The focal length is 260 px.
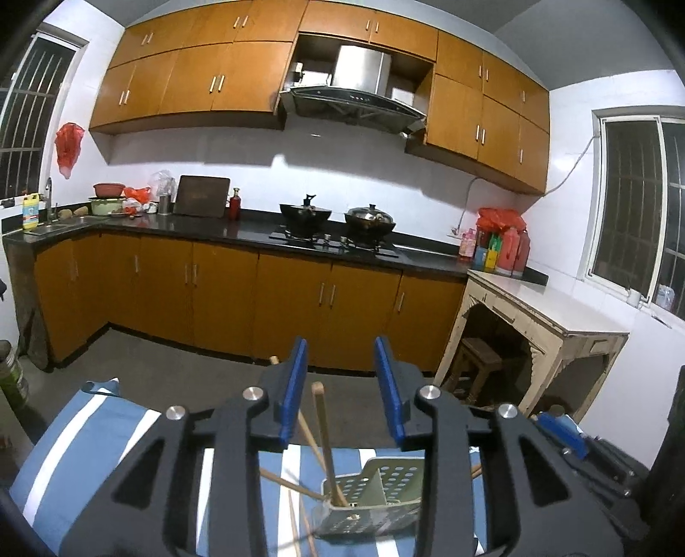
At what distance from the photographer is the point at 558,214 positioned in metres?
1.392

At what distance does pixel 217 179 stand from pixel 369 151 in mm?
1091

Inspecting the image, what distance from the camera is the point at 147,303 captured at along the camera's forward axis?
4.220ft

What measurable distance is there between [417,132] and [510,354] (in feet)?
4.819

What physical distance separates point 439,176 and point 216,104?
1.621m

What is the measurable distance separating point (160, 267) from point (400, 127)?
1720 millimetres

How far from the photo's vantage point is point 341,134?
1.641m

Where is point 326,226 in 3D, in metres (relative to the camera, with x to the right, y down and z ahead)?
(-0.106, -0.369, 1.788)

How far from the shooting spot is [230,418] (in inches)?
2.60

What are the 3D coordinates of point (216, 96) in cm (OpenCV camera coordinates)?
(-74.6, -109.3, 115.4)

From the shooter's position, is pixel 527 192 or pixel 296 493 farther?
pixel 527 192

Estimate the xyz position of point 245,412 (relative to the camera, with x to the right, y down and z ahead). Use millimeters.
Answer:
(-30, 41, 69)

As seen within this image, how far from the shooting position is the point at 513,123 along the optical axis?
52.72 inches

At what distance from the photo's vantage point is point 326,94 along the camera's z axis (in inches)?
46.32

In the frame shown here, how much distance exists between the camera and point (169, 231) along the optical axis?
3.877 ft

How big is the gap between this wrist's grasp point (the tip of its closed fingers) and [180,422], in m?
0.086

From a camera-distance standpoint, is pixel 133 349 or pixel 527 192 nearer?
pixel 133 349

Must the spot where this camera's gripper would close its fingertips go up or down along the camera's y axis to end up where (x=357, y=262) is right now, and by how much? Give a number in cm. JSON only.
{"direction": "up", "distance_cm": 12.4}

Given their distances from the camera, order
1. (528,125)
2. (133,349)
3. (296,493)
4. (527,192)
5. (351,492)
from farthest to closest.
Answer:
(527,192) → (528,125) → (133,349) → (296,493) → (351,492)

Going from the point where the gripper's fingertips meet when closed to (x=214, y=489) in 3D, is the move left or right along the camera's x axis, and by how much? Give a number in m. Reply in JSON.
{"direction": "left", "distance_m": 0.030}

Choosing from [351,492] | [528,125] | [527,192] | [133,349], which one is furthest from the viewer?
[527,192]

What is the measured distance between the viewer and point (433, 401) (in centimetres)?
7.4

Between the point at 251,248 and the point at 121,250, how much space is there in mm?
881

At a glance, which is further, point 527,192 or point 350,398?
point 527,192

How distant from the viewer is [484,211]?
1827 mm

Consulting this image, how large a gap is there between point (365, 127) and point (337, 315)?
51.19 inches

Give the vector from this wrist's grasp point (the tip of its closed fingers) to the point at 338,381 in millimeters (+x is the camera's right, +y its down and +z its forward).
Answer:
(-20, 573, 1359)
